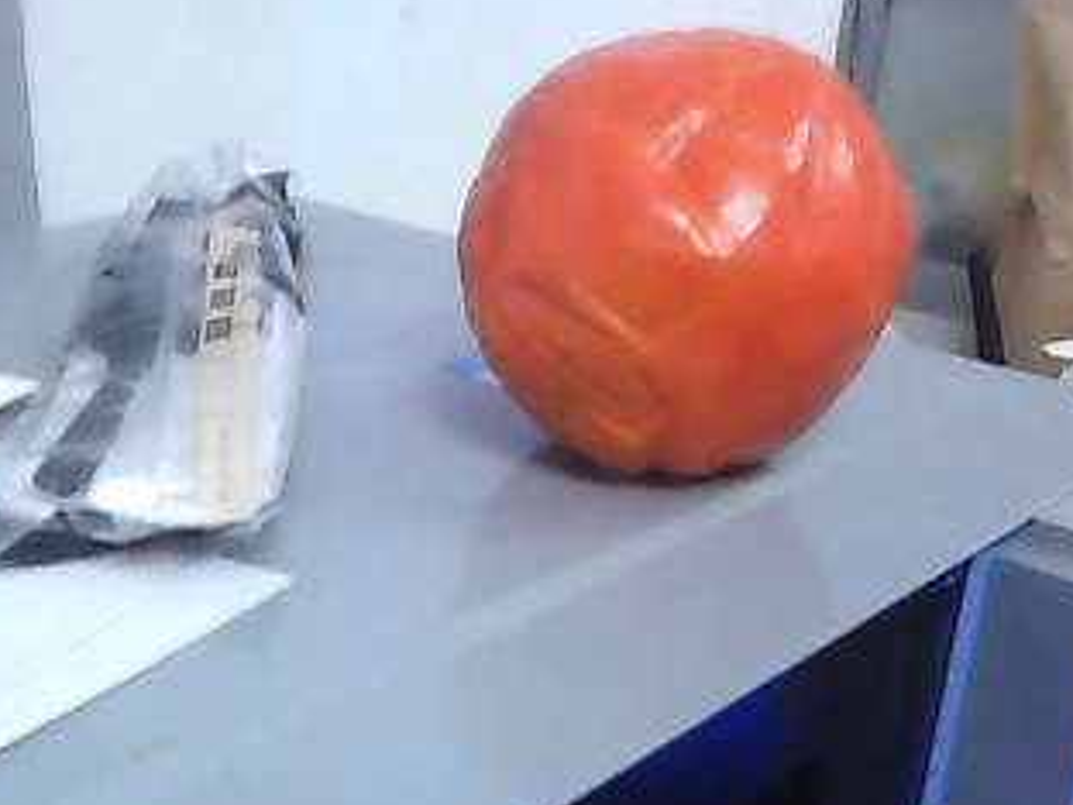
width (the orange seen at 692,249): 7 cm
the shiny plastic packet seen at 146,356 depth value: 30 cm
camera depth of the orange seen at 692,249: 24 cm
